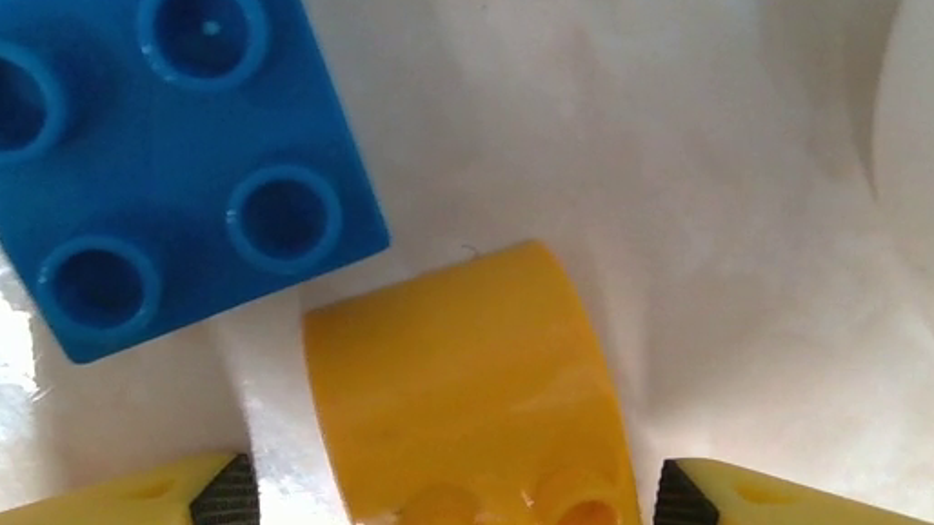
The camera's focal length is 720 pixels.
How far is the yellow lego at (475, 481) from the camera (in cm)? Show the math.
Actual size ≈ 3.2 cm
Opposite edges: (353, 519), (623, 435)
Size in pixels = sqrt((623 - 353)^2 + (519 - 435)^2) = 283 px
Depth = focal length * actual size / size in pixels = 720 * 3.2 / 283 = 8.1 cm
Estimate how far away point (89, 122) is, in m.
0.057
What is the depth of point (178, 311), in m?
0.063
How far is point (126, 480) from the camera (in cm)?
8.0
